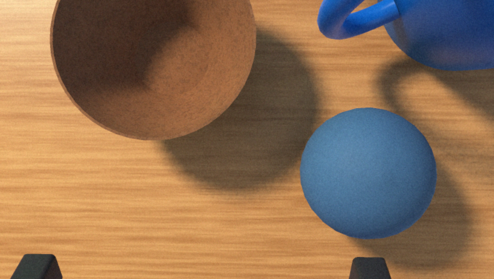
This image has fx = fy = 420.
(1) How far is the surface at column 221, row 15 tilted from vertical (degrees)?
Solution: about 31°
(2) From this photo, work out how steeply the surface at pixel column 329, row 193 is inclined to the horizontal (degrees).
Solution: about 49°
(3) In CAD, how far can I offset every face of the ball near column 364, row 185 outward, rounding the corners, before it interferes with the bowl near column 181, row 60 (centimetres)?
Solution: about 3.7 cm
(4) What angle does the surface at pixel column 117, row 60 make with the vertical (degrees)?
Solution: about 35°
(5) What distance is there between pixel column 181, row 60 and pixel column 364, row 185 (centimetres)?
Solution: about 11.0 cm
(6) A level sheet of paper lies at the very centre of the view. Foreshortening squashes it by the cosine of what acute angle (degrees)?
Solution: about 2°
